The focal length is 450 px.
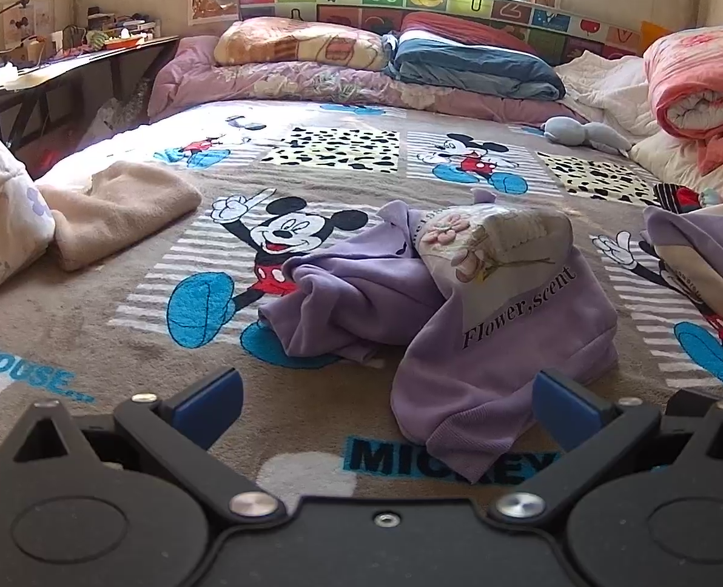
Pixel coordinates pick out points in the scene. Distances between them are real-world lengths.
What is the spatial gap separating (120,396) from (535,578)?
39.8cm

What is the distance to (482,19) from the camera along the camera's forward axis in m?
1.521

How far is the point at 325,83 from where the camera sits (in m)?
1.308

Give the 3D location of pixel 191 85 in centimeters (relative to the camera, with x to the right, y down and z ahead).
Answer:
(-59.1, -69.8, 135.5)

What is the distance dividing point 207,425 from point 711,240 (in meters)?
0.676

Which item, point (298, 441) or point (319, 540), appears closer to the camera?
point (319, 540)

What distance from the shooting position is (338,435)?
13.79 inches

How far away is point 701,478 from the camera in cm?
5.5

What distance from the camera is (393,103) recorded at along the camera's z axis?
1.294 meters

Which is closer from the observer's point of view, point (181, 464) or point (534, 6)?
point (181, 464)

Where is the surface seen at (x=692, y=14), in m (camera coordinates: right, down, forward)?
(1.488, -1.253, 1.338)

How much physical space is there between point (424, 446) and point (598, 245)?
18.48 inches

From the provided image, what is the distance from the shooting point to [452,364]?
0.361 metres

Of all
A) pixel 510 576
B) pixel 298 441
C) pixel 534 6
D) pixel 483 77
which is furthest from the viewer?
pixel 534 6

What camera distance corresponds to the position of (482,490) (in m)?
0.312

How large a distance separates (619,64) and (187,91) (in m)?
1.568

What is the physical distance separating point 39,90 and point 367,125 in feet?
3.349

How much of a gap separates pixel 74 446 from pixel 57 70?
1475mm

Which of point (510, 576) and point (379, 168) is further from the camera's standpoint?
point (379, 168)

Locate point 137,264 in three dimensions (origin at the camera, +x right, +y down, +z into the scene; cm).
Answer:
(-29.2, -3.5, 53.9)

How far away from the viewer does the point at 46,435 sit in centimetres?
7.7

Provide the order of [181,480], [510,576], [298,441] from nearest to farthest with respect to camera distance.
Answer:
1. [510,576]
2. [181,480]
3. [298,441]

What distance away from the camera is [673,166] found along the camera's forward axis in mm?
898
